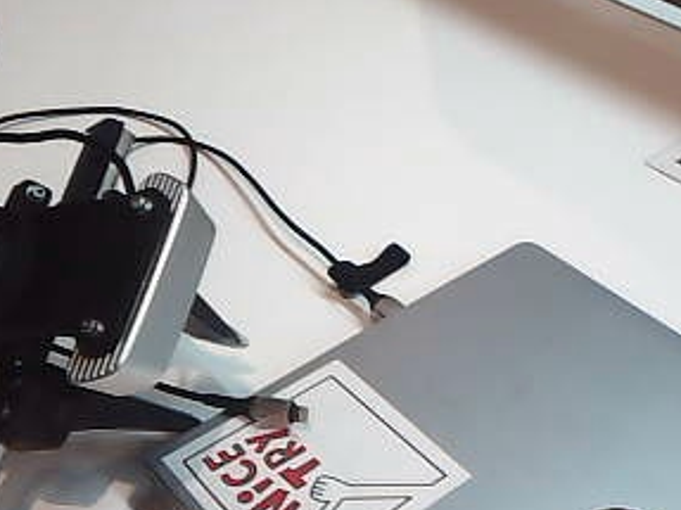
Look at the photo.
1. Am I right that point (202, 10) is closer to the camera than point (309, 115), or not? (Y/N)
N
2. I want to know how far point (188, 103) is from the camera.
0.710 m.
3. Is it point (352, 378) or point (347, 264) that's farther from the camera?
The farther one is point (347, 264).
